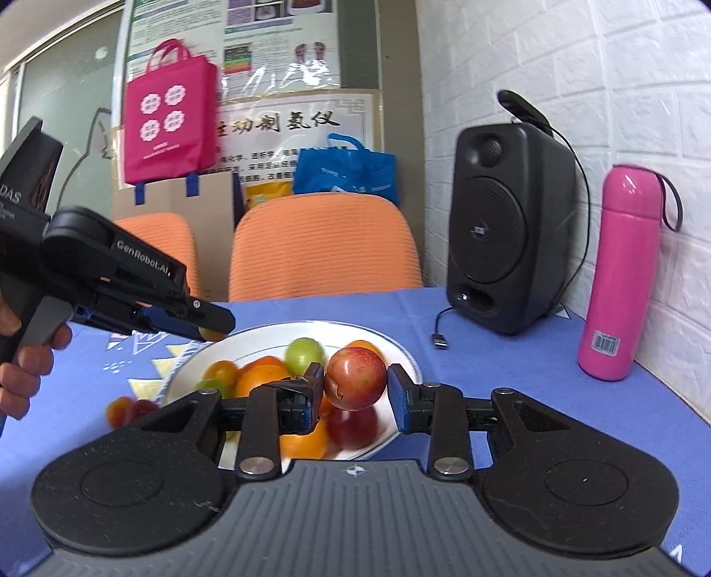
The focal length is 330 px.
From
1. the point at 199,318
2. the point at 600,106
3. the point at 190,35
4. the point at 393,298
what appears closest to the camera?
the point at 199,318

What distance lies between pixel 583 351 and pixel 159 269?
35.3cm

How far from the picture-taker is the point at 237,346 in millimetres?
309

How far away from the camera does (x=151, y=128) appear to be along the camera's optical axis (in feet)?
2.536

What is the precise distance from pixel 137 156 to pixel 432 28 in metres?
0.956

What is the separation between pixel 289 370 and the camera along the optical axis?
0.255 m

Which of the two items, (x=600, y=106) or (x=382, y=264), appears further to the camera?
(x=382, y=264)

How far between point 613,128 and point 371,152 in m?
0.771

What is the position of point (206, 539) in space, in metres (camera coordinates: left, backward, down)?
(0.023, -0.035, 0.037)

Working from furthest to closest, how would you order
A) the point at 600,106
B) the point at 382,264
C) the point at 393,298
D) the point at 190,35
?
1. the point at 190,35
2. the point at 382,264
3. the point at 393,298
4. the point at 600,106

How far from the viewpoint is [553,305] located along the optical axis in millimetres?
377

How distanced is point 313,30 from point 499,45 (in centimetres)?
68.1

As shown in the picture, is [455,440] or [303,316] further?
[303,316]

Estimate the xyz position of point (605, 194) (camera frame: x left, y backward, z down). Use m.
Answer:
(-0.222, -0.227, -0.085)

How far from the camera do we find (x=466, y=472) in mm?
54

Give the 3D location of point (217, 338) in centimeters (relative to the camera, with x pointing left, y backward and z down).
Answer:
(10.1, -22.2, 3.5)

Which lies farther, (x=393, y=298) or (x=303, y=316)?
(x=393, y=298)

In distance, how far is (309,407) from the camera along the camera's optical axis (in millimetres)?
94

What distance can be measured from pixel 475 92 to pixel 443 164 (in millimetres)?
267

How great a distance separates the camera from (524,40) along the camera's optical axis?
37.6 centimetres

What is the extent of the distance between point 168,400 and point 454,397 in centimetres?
22.1

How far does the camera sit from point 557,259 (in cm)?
34.0

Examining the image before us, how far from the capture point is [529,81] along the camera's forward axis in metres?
0.401
